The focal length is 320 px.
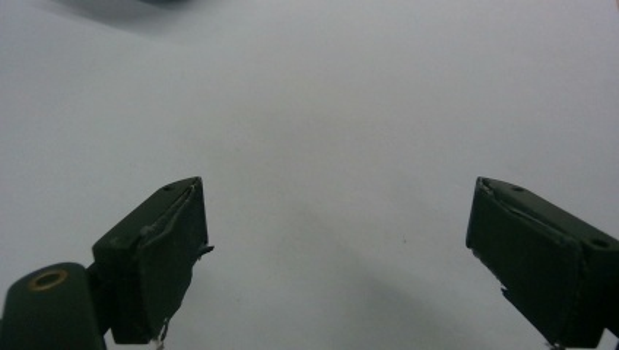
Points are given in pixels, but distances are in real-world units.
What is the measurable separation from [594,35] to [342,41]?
0.204 m

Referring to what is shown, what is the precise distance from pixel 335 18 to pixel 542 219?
209mm

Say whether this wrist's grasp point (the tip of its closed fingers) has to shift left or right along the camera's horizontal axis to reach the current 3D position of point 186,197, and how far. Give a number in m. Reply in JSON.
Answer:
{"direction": "left", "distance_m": 0.040}

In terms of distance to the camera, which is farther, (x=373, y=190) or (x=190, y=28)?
(x=190, y=28)

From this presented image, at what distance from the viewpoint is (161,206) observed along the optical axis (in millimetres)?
75

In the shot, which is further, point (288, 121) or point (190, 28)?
point (190, 28)

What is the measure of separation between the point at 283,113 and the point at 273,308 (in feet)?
0.340

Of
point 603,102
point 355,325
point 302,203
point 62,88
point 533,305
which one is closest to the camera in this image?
point 533,305

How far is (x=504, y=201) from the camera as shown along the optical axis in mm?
79

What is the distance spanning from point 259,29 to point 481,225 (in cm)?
19.2

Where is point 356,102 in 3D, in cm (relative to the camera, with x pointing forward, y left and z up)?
(18.9, -2.9, 4.3)

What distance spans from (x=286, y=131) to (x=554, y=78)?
190mm

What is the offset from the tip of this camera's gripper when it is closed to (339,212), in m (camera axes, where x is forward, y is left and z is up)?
(0.039, -0.006, -0.011)

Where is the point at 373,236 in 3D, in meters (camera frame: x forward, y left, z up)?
(0.146, -0.030, -0.029)

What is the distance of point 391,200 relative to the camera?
0.515 ft

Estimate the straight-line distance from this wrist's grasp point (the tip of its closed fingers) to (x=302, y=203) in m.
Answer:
0.043

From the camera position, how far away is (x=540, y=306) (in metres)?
0.068

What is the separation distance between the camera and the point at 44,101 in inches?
6.75

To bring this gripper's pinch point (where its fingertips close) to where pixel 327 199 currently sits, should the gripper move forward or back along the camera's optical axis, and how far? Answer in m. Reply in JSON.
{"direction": "forward", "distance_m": 0.042}

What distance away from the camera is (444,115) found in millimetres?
189

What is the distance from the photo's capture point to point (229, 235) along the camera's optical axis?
142 mm

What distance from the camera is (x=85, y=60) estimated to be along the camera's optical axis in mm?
190

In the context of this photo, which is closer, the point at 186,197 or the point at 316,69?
the point at 186,197

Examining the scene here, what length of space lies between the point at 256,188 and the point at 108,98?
102mm

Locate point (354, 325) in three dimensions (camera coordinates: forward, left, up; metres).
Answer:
(0.127, -0.018, -0.061)

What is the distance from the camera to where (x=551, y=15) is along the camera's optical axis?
0.853 feet

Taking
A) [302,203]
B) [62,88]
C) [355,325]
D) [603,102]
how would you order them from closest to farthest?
[355,325], [302,203], [62,88], [603,102]
